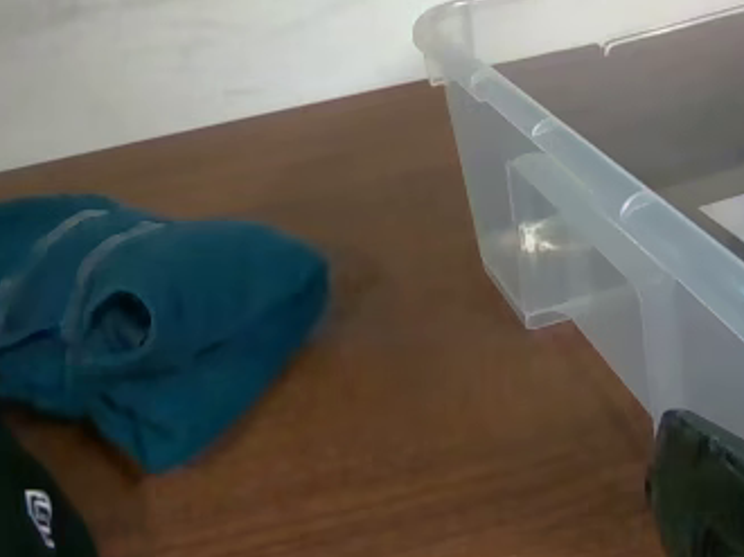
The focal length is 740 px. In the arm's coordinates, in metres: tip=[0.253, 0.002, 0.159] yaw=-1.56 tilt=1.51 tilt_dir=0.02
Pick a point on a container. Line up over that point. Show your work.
Container: pixel (598, 62)
Where the gripper would land: below the image
Gap right in the image ≈ 0.137 m
Gap up in the image ≈ 0.287 m
Image right, in the arm's axes = (cos(yaw), sin(yaw)) = (cos(-1.56), sin(-1.56)) = (0.011, -1.000)
Image up, in the arm's axes = (-sin(yaw), cos(yaw)) = (1.000, 0.011)
Move = gap right · image right + gap up · image up = 0.137 · (0.011, -1.000) + 0.287 · (1.000, 0.011) = (0.289, -0.134) m
Target = tip + move = (0.253, 0.002) + (0.289, -0.134) = (0.542, -0.132) m
Length of the move = √(0.289² + (-0.134)²) = 0.319 m
Lined up to begin with (within 0.02 m)? 0.319 ≥ 0.02, so no
